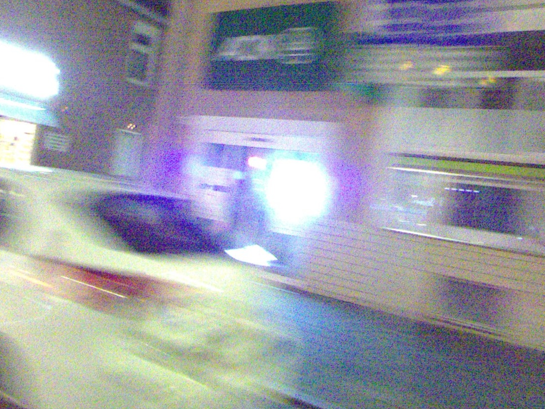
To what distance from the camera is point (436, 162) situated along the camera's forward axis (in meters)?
7.15

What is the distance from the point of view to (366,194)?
7.65 metres

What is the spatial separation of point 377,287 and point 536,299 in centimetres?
207

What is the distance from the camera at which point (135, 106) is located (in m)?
15.9

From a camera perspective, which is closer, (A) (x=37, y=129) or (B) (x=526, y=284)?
(B) (x=526, y=284)

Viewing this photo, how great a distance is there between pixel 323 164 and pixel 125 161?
32.4 ft

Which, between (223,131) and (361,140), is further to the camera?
(223,131)

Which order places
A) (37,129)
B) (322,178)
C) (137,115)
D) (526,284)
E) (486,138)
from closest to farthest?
(526,284), (486,138), (322,178), (37,129), (137,115)

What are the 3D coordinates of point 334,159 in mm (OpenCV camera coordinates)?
(993, -724, 7978)

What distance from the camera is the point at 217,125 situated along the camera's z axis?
9.18m

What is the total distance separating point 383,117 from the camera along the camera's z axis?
7.59 meters

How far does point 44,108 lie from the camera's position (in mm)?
13389

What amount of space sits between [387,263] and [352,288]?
2.18ft

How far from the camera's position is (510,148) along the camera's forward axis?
22.5 feet

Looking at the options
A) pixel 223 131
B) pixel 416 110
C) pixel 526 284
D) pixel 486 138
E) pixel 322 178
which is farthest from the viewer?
pixel 223 131

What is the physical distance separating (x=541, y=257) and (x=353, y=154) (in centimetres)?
293

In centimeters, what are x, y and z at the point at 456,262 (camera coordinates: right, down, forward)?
(256, 78, 696)

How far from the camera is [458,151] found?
23.6 ft

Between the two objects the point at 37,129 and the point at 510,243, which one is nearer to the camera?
the point at 510,243

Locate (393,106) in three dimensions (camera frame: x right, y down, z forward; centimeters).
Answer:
(186, -146, 754)

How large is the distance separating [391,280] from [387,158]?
1.79 meters

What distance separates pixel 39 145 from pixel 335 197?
9.64 meters

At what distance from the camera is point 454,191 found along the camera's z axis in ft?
23.4
